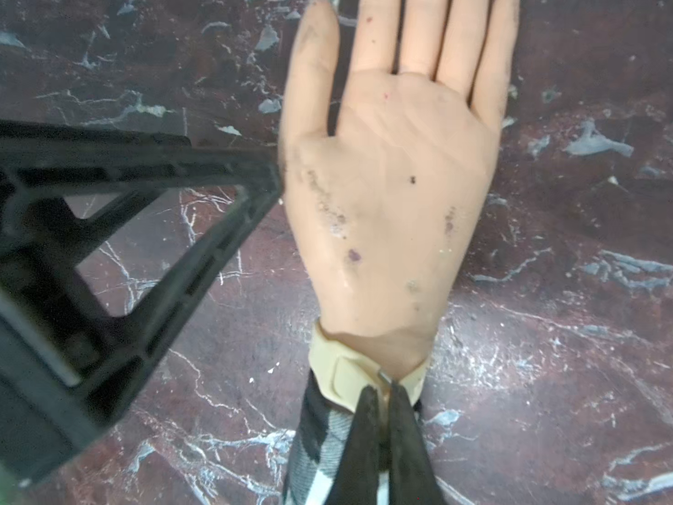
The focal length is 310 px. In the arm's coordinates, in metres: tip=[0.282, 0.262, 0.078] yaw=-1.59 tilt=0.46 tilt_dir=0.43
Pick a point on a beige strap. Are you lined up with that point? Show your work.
Beige strap: at (352, 370)
Going straight down, the gripper lands at: (394, 369)
Error right in the picture: about -0.014 m
Error up in the picture: about 0.002 m
Picture right, in the arm's axes = (cos(yaw), sin(yaw)) = (cos(-1.59), sin(-1.59)) = (-0.019, -1.000)
Picture up, in the arm's axes = (-sin(yaw), cos(yaw)) = (1.000, -0.019)
Move = error right * picture right + error up * picture up = -0.014 * (-0.019, -1.000) + 0.002 * (1.000, -0.019) = (0.002, 0.014) m
Target = tip + move = (0.282, 0.262) + (0.002, 0.014) = (0.284, 0.276) m
Length of the move = sqrt(0.002^2 + 0.014^2) = 0.014 m
Lined up (within 0.02 m)? 0.014 < 0.02, so yes
